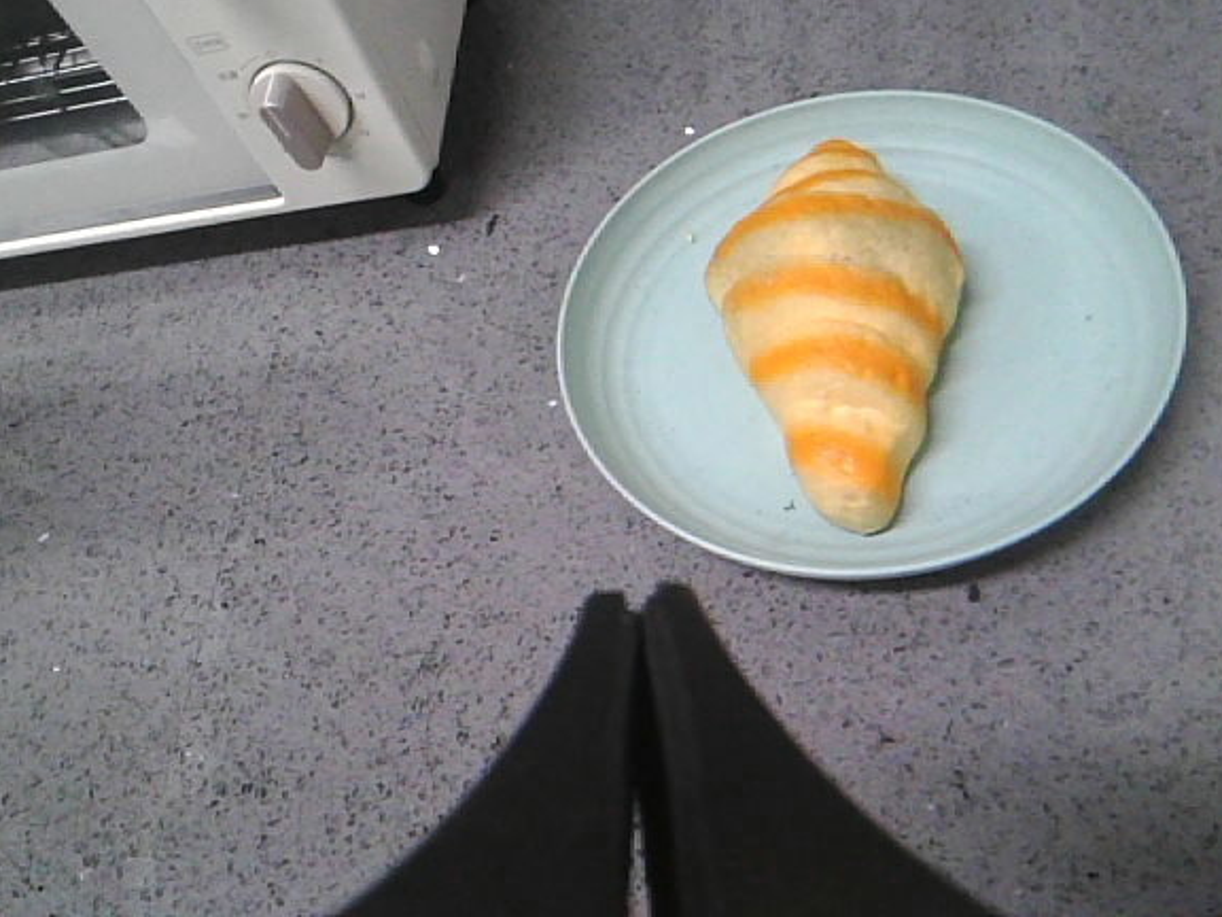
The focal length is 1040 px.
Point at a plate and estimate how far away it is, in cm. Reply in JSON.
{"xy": [1057, 376], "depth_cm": 33.4}
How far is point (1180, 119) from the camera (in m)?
0.389
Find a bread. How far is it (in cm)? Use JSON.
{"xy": [836, 281], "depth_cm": 32.2}
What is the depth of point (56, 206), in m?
0.439
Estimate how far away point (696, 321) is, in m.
0.383
